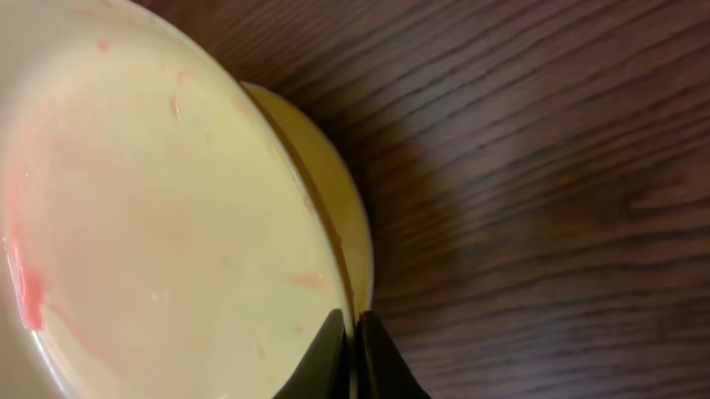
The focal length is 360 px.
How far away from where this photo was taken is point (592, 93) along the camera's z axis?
0.485 feet

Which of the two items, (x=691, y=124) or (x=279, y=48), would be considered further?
(x=279, y=48)

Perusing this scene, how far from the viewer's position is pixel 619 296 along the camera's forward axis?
153 mm

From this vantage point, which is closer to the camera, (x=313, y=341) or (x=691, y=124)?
(x=313, y=341)

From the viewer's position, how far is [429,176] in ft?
0.577

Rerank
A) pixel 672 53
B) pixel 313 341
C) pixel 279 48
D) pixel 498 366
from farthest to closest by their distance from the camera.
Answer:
pixel 279 48
pixel 498 366
pixel 672 53
pixel 313 341

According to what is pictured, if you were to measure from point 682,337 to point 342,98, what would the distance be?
18.3 centimetres

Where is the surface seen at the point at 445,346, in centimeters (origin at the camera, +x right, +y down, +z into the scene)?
(4.8, 7.6, 18.3)

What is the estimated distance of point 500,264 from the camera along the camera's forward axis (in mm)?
168

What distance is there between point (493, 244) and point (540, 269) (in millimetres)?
23

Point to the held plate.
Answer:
[144,221]

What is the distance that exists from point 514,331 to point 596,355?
3.4 centimetres

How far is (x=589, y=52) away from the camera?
0.482ft

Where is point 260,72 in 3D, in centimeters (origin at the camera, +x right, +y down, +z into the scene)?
(-5.2, -7.1, 20.2)

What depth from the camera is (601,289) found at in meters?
0.155

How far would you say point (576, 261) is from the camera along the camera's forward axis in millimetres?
157

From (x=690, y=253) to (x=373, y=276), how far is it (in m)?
0.134

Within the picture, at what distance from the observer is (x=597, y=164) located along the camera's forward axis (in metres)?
0.150
